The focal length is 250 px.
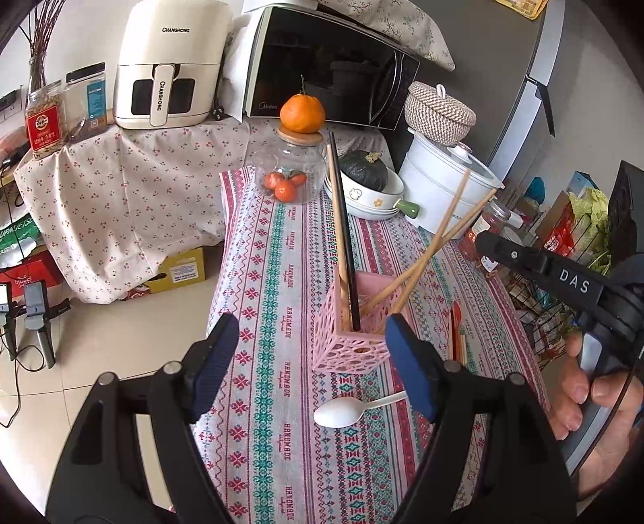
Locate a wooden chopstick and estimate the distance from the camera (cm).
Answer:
[339, 231], 21.9 cm

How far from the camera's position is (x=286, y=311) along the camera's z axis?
297 mm

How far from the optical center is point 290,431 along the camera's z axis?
19.9 cm

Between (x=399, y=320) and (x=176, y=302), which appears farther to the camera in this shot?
(x=176, y=302)

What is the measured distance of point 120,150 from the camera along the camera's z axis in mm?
351

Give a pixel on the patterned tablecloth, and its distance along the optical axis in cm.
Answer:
(277, 282), 32.4 cm

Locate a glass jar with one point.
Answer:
(296, 177)

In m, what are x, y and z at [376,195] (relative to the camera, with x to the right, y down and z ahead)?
(0.116, -0.104, 0.422)

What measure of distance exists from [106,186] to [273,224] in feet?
1.232

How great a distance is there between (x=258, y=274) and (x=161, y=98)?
13.63 inches

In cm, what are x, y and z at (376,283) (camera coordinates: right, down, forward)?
(6.7, 3.0, 24.5)

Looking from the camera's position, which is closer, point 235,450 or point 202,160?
point 235,450

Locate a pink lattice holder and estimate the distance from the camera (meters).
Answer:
(350,358), 0.228 meters

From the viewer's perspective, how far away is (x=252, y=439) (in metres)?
0.184

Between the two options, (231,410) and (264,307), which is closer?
(231,410)

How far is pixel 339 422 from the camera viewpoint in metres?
0.206

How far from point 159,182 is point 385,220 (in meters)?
0.495

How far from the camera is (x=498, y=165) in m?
0.543

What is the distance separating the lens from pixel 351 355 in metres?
0.225

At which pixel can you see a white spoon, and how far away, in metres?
[346, 411], 0.213 metres

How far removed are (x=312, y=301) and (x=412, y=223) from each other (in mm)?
329

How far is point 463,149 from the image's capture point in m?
0.432
